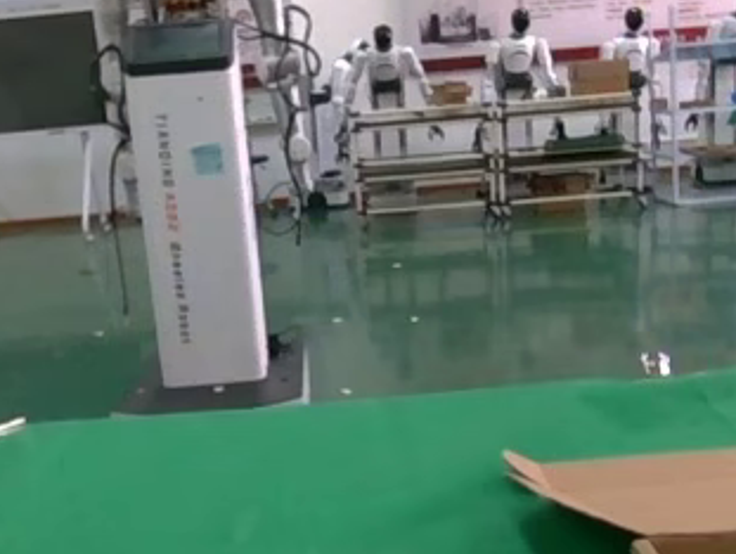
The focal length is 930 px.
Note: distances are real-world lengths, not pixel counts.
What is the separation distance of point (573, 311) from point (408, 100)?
2546 mm

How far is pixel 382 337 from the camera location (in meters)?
3.670

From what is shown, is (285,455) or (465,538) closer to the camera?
(465,538)

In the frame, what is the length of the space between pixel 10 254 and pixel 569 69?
3.750 meters

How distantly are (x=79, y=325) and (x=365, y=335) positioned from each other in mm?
1502

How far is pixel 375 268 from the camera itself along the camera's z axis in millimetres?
4741

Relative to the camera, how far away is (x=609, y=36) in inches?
263.88

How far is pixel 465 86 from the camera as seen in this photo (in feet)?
20.312

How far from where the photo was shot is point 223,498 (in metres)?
0.717

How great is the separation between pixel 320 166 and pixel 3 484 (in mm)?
5429

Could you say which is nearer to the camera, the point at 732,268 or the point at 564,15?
the point at 732,268

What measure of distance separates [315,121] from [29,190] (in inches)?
86.04

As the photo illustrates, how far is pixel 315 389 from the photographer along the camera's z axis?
316.9 cm

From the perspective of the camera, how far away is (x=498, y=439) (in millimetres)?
809

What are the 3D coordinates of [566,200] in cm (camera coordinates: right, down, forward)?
(123.8, -47.0, 594.7)

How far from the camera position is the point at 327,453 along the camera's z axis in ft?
2.594

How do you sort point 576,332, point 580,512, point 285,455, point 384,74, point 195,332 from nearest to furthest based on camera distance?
point 580,512 < point 285,455 < point 195,332 < point 576,332 < point 384,74

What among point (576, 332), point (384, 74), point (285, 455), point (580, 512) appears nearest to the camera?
point (580, 512)

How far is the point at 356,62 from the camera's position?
593.7 cm

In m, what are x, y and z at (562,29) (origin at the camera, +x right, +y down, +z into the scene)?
(1.341, -1.703, 6.699)

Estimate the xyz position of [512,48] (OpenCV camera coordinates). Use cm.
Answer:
(89.9, -141.9, 602.6)

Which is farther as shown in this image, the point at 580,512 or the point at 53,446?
the point at 53,446

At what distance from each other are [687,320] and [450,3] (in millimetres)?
3724
